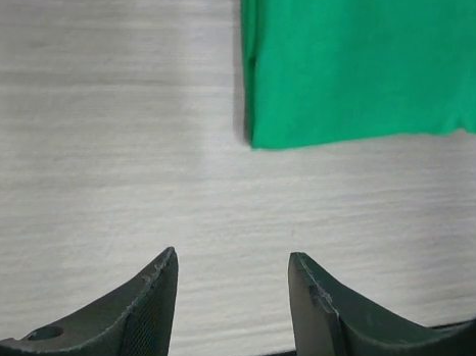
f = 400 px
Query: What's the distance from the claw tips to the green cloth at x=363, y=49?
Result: 7.8 inches
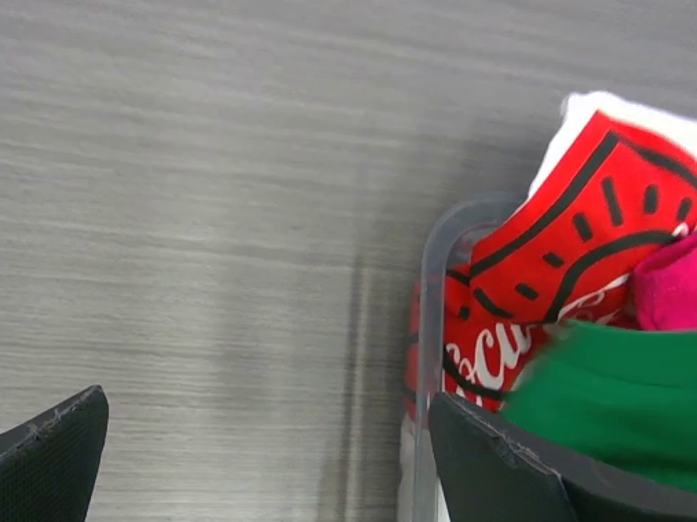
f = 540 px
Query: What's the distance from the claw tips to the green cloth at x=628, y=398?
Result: 7.1 inches
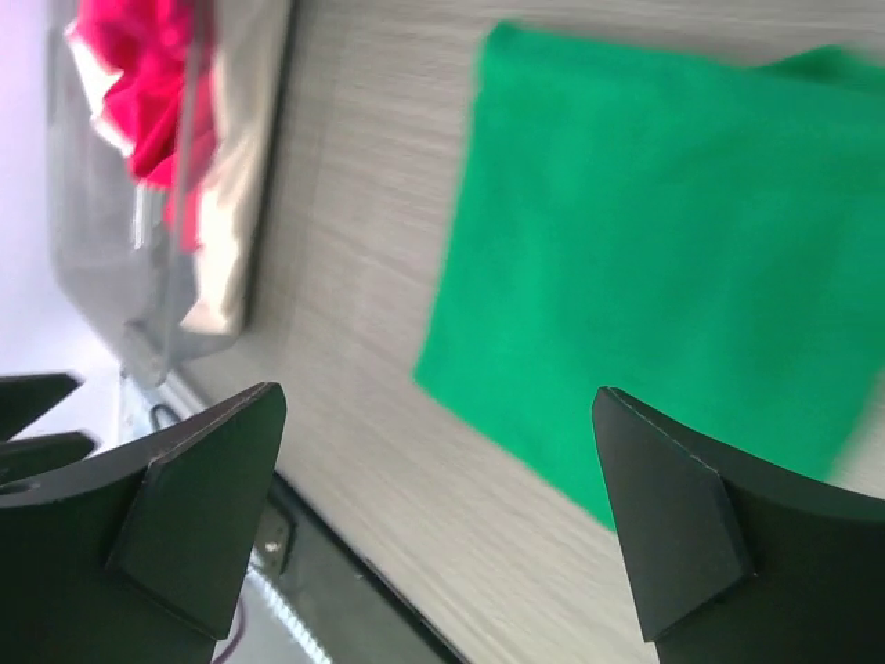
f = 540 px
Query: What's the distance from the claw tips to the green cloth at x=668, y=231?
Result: 6.1 inches
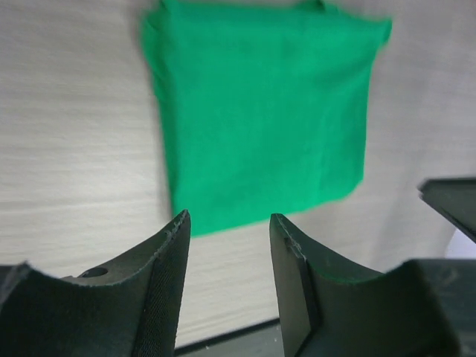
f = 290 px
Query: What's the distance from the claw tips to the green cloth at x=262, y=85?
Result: 6.8 inches
